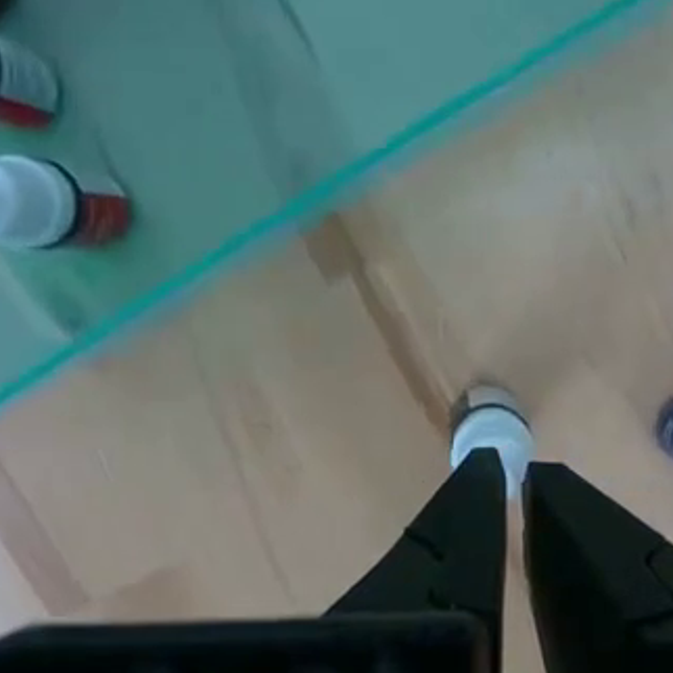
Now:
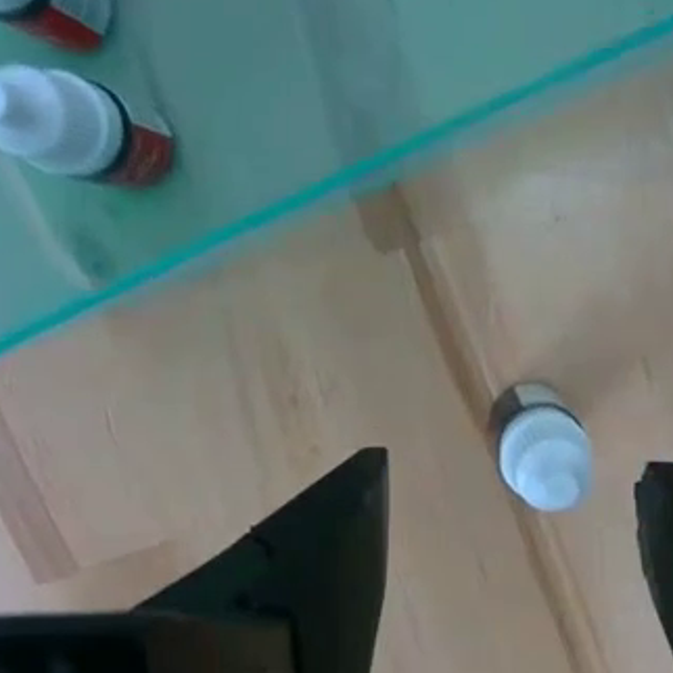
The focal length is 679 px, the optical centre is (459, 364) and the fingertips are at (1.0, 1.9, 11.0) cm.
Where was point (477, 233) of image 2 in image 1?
[418, 250]
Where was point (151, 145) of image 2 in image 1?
[104, 208]
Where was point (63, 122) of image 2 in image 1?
[17, 203]
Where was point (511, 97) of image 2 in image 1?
[433, 120]
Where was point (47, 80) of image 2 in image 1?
out of view
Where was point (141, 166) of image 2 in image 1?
[99, 227]
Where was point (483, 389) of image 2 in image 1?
[440, 397]
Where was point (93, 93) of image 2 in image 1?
[43, 171]
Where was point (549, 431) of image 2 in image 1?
[494, 430]
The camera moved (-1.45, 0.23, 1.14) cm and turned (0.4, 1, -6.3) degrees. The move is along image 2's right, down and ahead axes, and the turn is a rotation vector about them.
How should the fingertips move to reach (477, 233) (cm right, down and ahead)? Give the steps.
In image 1: (418, 250)
Lens distortion: small
With the camera's turn undone = (418, 250) rotated by (-0.4, -1, 6.3) degrees = (419, 250)
Parallax in x = 419 - 477 = -58 px
Pixels from centre = 419 - 459 = -40 px
Depth = (focal length · move right - pixels from centre · move ahead) / parallax = (679 · (-1.45) - (-40) · 1.14) / (-58) = (-984.55 - (-45.6)) / (-58) = -938.95 / (-58) = 16.2 cm
Right of the camera = (x - centre x) · depth / focal length = (477 - 459) · 16.2 / 679 = 0.4 cm
Down from the camera = (y - centre y) · depth / focal length = (233 - 364) · 16.2 / 679 = -3.1 cm
Offset = (right, down, depth) - fingertips = (0.4, -3.1, 16.2) - (1.0, 1.9, 11.0) = (-0.6, -5.0, 5.2) cm
Would closing now pinch that exact spot? no
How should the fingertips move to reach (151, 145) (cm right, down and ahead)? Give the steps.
In image 1: (104, 208)
Lens distortion: small
With the camera's turn undone = (104, 208) rotated by (-0.4, -1, 6.3) degrees = (109, 173)
Parallax in x = 109 - 151 = -42 px
Pixels from centre = 109 - 459 = -350 px
Depth = (focal length · move right - pixels from centre · move ahead) / parallax = (679 · (-1.45) - (-350) · 1.14) / (-42) = (-984.55 - (-399)) / (-42) = -585.55 / (-42) = 13.9 cm
Right of the camera = (x - centre x) · depth / focal length = (151 - 459) · 13.9 / 679 = -6.3 cm
Down from the camera = (y - centre y) · depth / focal length = (145 - 364) · 13.9 / 679 = -4.5 cm
Offset = (right, down, depth) - fingertips = (-6.3, -4.5, 13.9) - (1.0, 1.9, 11.0) = (-7.3, -6.4, 2.9) cm
Would closing now pinch that exact spot? no
